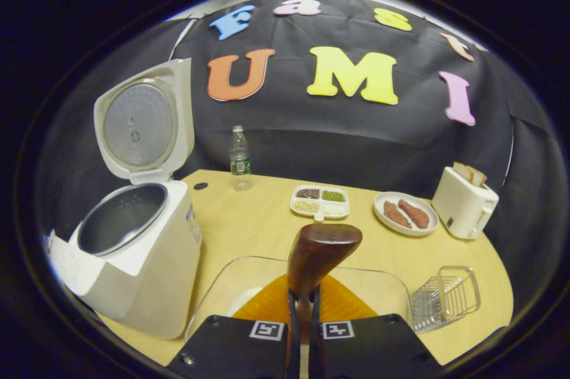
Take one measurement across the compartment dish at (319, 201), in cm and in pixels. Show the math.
Physical size ~ 15.8 cm
Opposite edges: (290, 200), (350, 206)
Size in pixels = sqrt((350 - 290)**2 + (206 - 200)**2) = 60 px
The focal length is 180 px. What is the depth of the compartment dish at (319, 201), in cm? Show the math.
Depth = focal length * physical size / size in pixels = 180 * 15.8 / 60 = 47.4 cm
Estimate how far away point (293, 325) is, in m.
0.071
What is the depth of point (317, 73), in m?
0.495
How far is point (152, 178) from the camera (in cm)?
23.4
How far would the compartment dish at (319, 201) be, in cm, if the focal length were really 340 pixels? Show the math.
Depth = focal length * physical size / size in pixels = 340 * 15.8 / 60 = 89.5 cm
